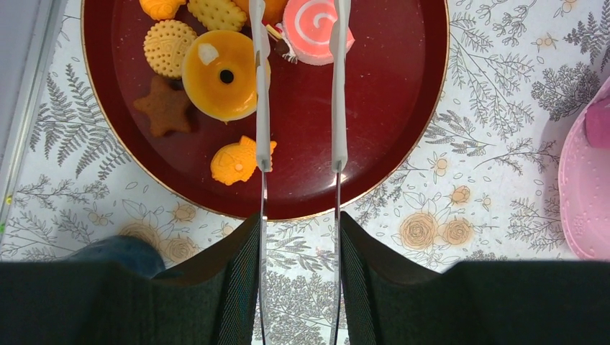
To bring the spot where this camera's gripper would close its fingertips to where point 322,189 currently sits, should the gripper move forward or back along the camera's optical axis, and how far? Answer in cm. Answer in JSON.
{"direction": "forward", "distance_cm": 14.9}

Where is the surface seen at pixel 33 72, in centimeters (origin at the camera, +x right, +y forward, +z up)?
(-24.3, 27.3, 9.2)

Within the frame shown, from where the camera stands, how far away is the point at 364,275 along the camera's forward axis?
0.077 m

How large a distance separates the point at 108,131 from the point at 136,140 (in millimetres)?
37

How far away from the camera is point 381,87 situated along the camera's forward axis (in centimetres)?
28.7

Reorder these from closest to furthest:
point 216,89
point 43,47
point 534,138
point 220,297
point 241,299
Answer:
1. point 220,297
2. point 241,299
3. point 216,89
4. point 43,47
5. point 534,138

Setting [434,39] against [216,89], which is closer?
[216,89]

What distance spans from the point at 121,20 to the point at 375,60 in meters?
0.225

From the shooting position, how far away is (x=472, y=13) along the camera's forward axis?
0.931 ft

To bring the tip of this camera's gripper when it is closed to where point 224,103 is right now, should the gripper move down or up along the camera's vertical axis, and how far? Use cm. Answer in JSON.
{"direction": "up", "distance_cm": 7.8}

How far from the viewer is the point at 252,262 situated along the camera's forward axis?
104mm

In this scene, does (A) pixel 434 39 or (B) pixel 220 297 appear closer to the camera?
(B) pixel 220 297

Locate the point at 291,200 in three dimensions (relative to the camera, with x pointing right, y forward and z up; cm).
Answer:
(-1.4, 29.7, -2.4)

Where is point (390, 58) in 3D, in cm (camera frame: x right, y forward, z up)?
(7.7, 28.3, 10.8)

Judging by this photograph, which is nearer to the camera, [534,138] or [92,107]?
[92,107]

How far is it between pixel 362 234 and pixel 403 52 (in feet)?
0.756

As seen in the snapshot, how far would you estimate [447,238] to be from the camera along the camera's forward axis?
1.043 feet

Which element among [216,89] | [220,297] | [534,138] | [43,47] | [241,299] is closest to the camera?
[220,297]

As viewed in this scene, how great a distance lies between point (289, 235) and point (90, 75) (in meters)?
0.220

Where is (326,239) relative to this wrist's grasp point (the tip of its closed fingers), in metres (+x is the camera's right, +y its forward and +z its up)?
(0.022, 0.161, -0.045)

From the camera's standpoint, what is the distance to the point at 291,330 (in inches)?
12.79

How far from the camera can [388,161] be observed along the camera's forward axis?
28.6 cm

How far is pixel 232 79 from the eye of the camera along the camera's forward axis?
0.253m

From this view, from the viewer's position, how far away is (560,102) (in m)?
0.302

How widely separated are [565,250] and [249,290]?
0.376 meters

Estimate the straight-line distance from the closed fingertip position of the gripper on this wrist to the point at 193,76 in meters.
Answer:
0.159
